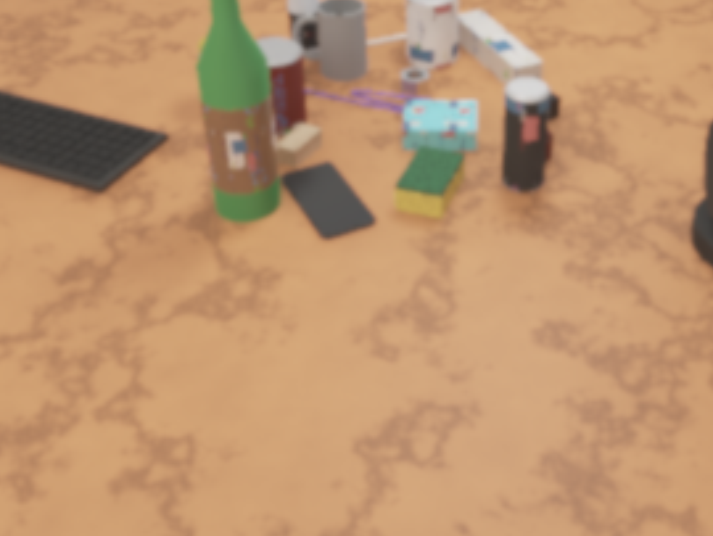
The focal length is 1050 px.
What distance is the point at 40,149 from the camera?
1.345 metres

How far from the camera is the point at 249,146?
1173 millimetres

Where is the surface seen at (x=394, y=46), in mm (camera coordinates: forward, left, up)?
(1559, -55, 331)

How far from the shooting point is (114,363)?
3.523 feet

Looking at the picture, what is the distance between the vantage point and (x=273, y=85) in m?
1.323

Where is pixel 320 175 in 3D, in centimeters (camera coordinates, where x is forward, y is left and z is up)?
(128.9, 4.3, 11.2)

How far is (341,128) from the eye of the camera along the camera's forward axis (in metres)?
1.386

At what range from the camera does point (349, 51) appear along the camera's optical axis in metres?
1.452

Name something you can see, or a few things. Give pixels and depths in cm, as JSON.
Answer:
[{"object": "sponge", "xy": [429, 180], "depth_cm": 121.9}, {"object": "keyboard", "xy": [22, 133], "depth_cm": 137.6}, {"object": "can", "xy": [431, 25], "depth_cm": 144.6}]

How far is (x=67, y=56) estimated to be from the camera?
156.8 centimetres

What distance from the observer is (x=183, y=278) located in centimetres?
116.6
